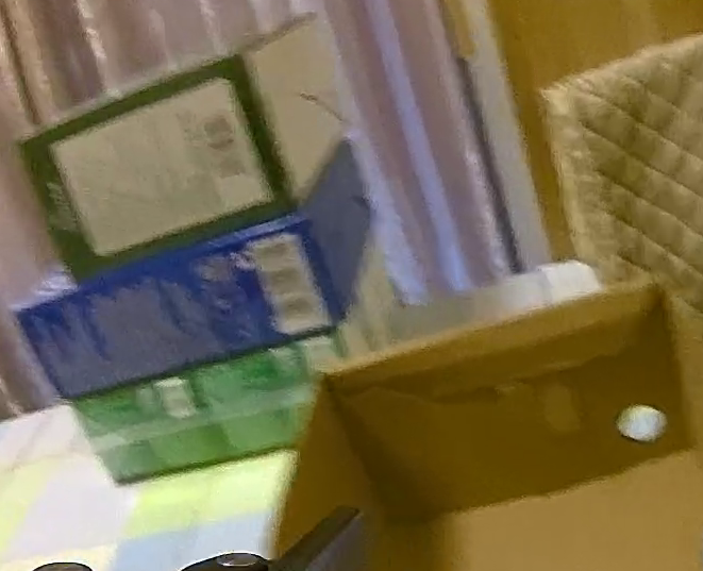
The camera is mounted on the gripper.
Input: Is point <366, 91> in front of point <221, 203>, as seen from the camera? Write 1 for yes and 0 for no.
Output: 0
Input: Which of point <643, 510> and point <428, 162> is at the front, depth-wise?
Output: point <643, 510>
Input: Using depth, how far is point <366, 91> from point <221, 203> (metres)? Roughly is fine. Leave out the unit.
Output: 1.07
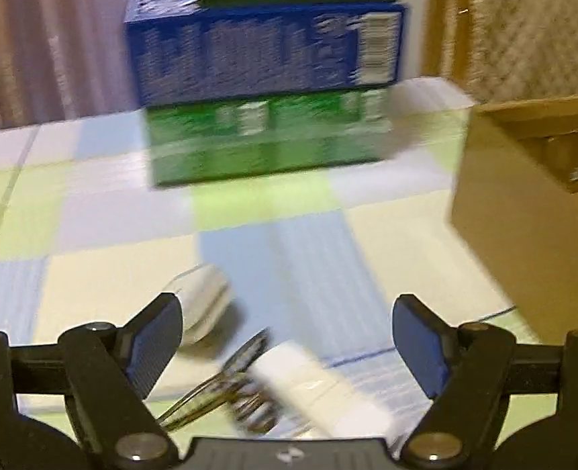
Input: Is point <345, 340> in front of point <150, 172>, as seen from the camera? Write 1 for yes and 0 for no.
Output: 1
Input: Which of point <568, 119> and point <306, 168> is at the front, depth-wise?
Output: point <568, 119>
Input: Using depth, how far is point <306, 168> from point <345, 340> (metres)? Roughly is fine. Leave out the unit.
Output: 0.24
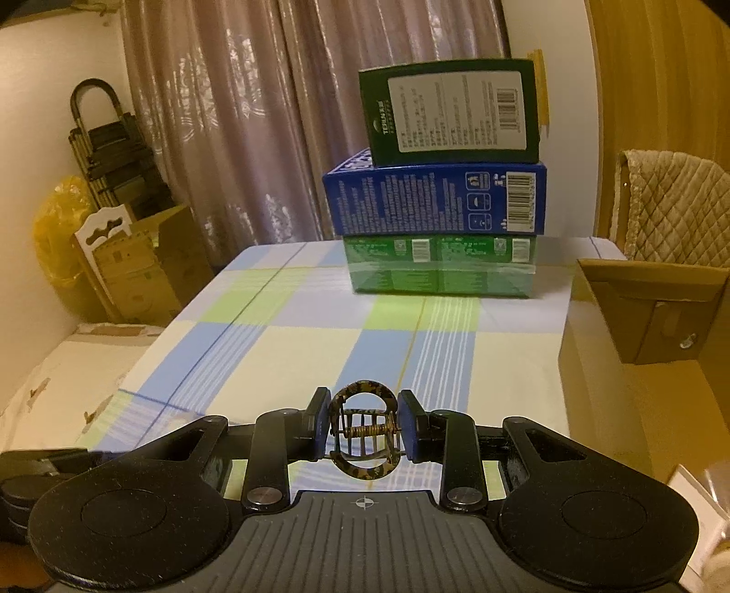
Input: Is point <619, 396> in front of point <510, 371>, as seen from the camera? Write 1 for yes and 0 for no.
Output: 1
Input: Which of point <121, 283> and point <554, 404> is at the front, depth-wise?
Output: point <554, 404>
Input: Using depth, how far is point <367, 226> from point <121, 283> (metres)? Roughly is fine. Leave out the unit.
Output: 1.14
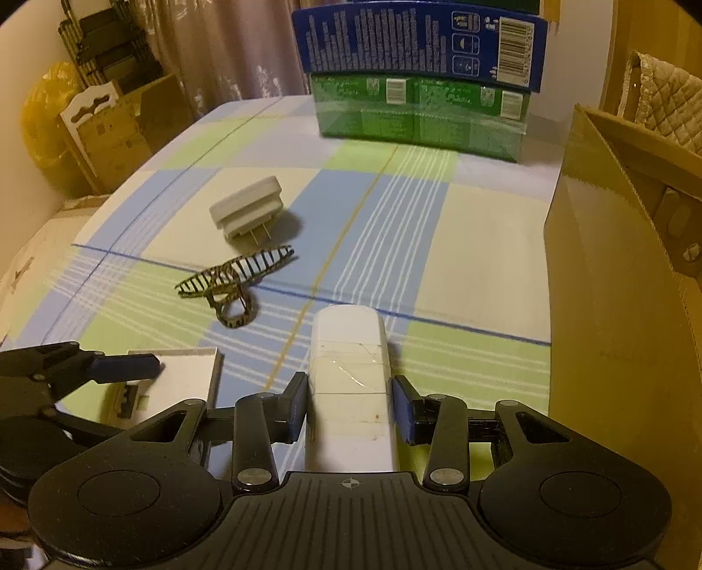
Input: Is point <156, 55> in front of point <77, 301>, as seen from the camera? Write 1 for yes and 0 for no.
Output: 0
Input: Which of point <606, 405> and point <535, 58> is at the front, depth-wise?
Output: point <606, 405>
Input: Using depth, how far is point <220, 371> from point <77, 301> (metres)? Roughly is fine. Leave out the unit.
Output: 0.24
